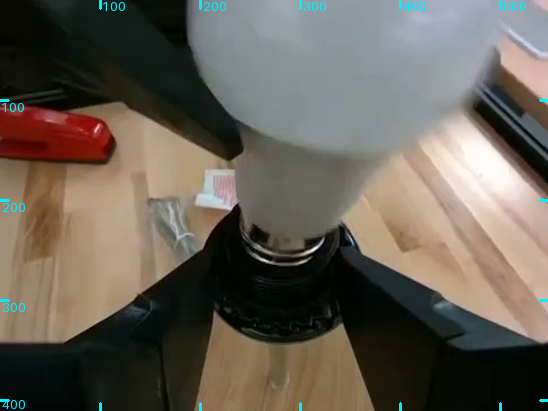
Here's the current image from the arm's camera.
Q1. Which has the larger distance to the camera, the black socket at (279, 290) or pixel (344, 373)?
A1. Pixel (344, 373).

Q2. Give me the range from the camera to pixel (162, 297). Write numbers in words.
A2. Seventy-three millimetres.

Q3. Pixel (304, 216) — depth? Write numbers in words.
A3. Eighty-seven millimetres.

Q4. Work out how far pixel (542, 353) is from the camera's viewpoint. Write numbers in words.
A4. Forty-seven millimetres.

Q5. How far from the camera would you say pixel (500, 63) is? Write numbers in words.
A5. Five hundred sixty millimetres.

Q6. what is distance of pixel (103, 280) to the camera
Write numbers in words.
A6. Three hundred thirty-nine millimetres.

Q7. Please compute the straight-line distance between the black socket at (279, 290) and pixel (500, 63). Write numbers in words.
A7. Six hundred nine millimetres.

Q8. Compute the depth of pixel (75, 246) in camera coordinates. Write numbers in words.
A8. Three hundred sixty-one millimetres.

